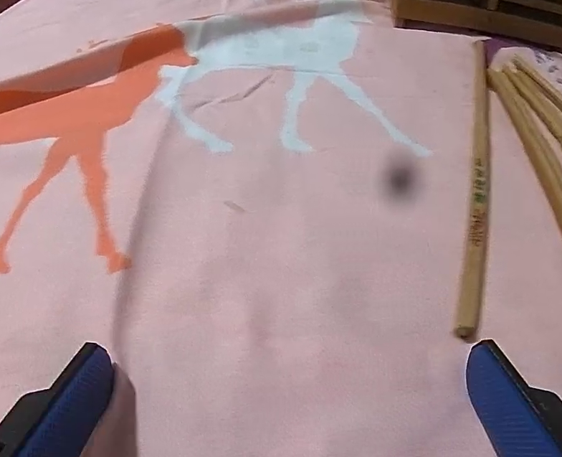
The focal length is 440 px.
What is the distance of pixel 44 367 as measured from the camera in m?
0.112

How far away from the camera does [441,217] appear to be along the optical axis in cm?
15.3

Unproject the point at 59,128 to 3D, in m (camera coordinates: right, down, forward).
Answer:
(-0.111, -0.049, 0.197)

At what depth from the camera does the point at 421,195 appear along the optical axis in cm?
16.1

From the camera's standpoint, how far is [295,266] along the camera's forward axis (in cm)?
13.9

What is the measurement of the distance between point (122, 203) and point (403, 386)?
4.64 inches

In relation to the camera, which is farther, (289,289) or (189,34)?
(189,34)

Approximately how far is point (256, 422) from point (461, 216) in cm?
10.2

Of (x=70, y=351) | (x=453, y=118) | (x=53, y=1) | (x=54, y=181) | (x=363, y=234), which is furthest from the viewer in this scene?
(x=53, y=1)

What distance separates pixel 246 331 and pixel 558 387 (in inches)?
3.71

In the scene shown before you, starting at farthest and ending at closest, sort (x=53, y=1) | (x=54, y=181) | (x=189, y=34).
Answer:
(x=53, y=1), (x=189, y=34), (x=54, y=181)

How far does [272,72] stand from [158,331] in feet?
0.518

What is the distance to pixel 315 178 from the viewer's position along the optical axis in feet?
0.550

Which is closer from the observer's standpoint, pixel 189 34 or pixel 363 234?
pixel 363 234

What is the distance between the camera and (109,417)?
10.3 cm

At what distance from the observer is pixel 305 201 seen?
0.159 m

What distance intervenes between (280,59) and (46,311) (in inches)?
7.19

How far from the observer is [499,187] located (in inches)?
6.47

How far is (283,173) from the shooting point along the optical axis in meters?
0.170

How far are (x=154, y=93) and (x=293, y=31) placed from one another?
0.348 ft

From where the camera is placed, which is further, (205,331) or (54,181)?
(54,181)

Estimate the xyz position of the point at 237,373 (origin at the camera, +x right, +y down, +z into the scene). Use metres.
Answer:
(-0.012, 0.039, 0.114)

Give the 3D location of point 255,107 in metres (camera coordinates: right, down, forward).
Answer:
(-0.012, -0.057, 0.203)
